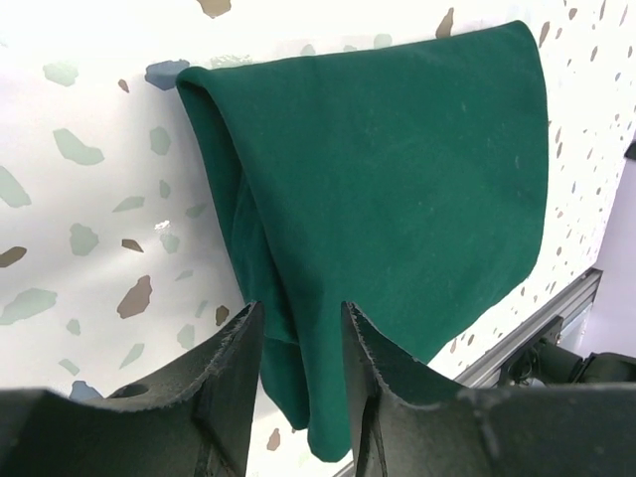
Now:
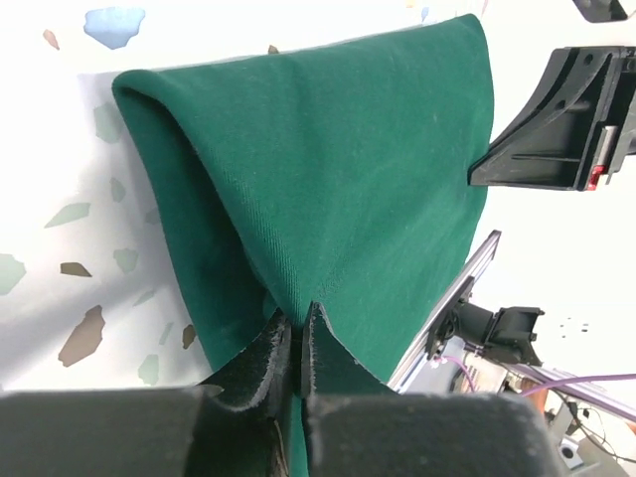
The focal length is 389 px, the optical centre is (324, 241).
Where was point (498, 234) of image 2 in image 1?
[598, 273]
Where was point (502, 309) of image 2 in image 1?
[592, 354]
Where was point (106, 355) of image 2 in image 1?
[152, 316]
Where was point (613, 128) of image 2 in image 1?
out of view
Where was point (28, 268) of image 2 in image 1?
[100, 239]
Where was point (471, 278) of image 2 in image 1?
[559, 318]
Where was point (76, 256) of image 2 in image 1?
[133, 235]
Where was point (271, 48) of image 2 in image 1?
hidden
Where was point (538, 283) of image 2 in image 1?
out of view
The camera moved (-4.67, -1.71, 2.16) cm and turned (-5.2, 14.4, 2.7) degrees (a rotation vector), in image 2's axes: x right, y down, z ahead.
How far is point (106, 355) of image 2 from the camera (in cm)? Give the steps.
In image 1: (152, 316)
Lens distortion: small
Corrected for the turn = (152, 316) rotated by (5.2, -14.4, -2.7) degrees = (25, 300)
Disparity in x = 25 − 106 = -81 px
Pixels from centre = 25 − 324 = -299 px
Depth = (focal length × move right − pixels from centre × move ahead) ÷ disparity = (389 × (-4.67) − (-299) × 2.16) ÷ (-81) = (-1816.63 − (-645.84)) ÷ (-81) = -1170.79 ÷ (-81) = 14.5 cm
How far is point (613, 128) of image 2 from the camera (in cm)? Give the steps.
In image 1: out of view, so can't triangulate
Estimated depth ≈ 27.2 cm
